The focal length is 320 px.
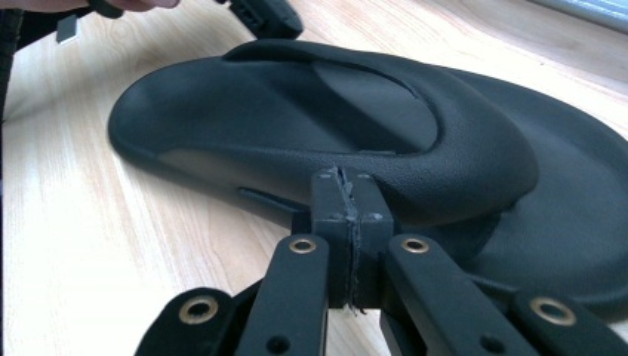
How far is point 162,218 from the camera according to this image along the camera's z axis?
0.602ft

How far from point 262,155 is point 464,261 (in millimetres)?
87

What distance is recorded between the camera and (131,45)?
294 mm

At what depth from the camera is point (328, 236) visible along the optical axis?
0.08m

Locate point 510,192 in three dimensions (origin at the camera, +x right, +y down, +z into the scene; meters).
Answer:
(0.067, 0.004, 0.108)

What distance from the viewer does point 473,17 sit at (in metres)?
0.22

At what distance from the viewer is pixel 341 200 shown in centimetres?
8.6

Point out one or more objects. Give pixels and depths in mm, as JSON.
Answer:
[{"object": "broad strap", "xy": [470, 156], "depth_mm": 102}]

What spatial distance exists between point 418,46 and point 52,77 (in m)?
0.32

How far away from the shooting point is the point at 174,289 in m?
0.16

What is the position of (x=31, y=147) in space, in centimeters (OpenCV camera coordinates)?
(-21.5, -2.4, 24.5)

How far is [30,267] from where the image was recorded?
0.18 m

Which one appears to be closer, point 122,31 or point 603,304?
point 603,304

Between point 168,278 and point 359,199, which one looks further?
point 168,278

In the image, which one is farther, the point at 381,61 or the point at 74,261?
the point at 74,261

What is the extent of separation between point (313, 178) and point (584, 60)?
0.608ft

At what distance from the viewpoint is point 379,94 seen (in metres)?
0.16

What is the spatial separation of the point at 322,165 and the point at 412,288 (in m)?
0.06
